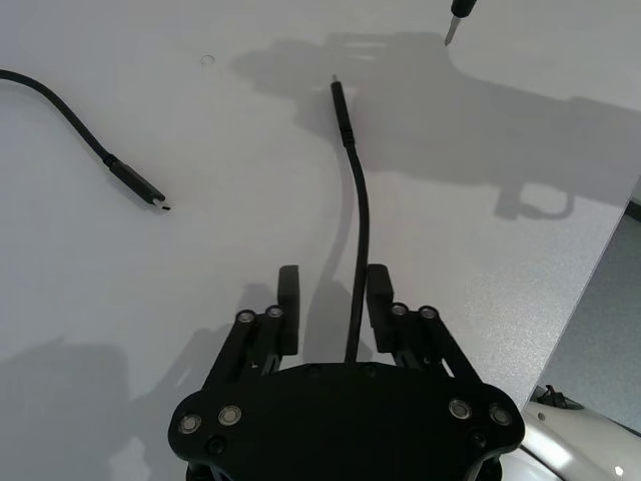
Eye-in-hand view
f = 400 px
> Estimate how far from the lens the spot at (540, 38) is. Tell me briefly.
About 28.8cm.
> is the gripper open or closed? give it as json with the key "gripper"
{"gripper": "open"}
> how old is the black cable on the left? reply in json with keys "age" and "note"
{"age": null, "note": "can't tell the cable's age from a photo"}
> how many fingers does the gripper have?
the gripper has two fingers.
> distance from camera to the worktop at (201, 150)? Tell me briefly.
It's 20.6cm away.
